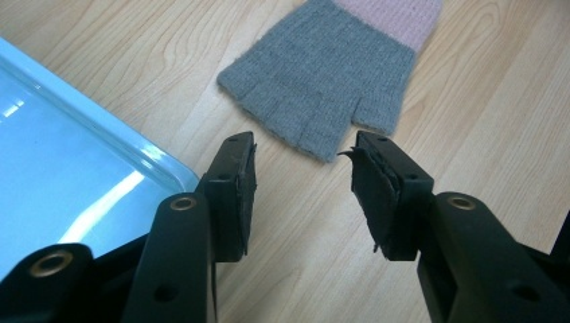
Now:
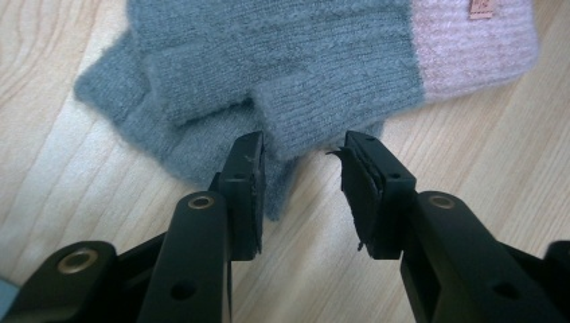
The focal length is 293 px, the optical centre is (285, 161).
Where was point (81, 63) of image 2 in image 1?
[218, 67]
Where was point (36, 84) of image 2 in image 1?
[192, 76]
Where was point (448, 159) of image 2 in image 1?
[443, 142]
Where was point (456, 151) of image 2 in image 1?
[449, 137]
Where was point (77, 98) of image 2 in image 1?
[214, 85]
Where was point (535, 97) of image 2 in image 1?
[503, 109]
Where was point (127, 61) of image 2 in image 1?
[247, 65]
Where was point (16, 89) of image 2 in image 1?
[181, 78]
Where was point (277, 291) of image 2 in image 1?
[328, 213]
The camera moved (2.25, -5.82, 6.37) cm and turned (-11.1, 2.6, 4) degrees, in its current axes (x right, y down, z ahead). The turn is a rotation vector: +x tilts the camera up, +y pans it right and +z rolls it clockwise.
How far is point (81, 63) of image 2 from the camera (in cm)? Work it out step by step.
In image 1: (218, 67)
Lens distortion: small
Corrected for the turn = (218, 67) rotated by (11.1, -2.6, -4) degrees = (188, 4)
Shift in x = 188 - 81 = 107 px
Pixels from centre = 188 - 285 = -97 px
Depth = (focal length * move right - pixels from centre * move ahead) / shift = (293 * 2.25 - (-97) * 6.37) / 107 = (659.25 - (-617.89)) / 107 = 1277.14 / 107 = 11.9 cm
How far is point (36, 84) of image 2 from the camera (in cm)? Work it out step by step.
In image 1: (192, 76)
Lens distortion: small
Corrected for the turn = (192, 76) rotated by (11.1, -2.6, -4) degrees = (161, 16)
Shift in x = 161 - 36 = 125 px
Pixels from centre = 161 - 285 = -124 px
Depth = (focal length * move right - pixels from centre * move ahead) / shift = (293 * 2.25 - (-124) * 6.37) / 125 = (659.25 - (-789.88)) / 125 = 1449.13 / 125 = 11.6 cm
